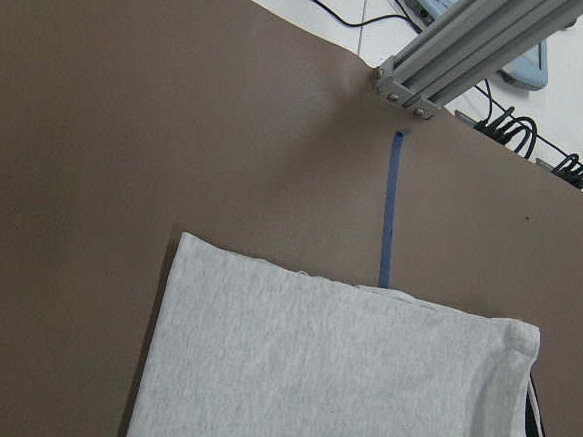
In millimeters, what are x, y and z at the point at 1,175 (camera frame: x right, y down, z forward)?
(-168, -25, 271)

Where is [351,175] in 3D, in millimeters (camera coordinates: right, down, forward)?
(52, -37, 401)

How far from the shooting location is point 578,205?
0.567m

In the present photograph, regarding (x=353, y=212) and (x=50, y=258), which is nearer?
(x=50, y=258)

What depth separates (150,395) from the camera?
0.272 m

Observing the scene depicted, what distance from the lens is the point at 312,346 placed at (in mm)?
332

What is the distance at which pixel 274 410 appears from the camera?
1.003 feet

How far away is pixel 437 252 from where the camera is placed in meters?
0.424

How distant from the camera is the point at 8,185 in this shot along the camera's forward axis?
0.891ft

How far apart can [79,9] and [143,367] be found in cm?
24.7

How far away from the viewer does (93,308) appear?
0.273 meters

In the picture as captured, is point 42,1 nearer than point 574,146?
Yes

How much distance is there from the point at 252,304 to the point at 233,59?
0.648ft

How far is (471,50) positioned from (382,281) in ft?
0.656

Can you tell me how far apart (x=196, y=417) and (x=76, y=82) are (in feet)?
0.748

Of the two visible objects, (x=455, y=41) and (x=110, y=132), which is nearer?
(x=110, y=132)

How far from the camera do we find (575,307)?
501mm

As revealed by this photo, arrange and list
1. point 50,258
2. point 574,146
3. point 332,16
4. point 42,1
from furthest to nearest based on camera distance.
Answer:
point 574,146
point 332,16
point 42,1
point 50,258

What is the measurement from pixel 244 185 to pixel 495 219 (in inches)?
11.05

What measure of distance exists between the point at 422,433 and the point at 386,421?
0.036 meters

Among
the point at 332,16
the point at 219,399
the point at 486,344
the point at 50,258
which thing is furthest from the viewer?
the point at 332,16

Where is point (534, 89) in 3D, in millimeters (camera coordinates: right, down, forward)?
(412, -219, 779)

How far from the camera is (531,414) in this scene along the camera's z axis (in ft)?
1.375
